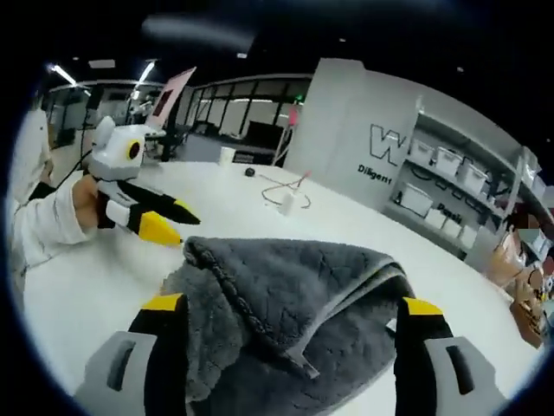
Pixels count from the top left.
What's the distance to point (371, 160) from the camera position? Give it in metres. Point (371, 160) sits about 2.28 metres away.
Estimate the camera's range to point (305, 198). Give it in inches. The camera is 27 inches from point (305, 198).
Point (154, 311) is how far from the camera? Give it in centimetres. Approximately 7 centimetres.
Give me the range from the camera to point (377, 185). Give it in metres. Depth: 2.28 metres.
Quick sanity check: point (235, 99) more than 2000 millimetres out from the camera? yes
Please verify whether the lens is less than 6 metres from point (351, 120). yes
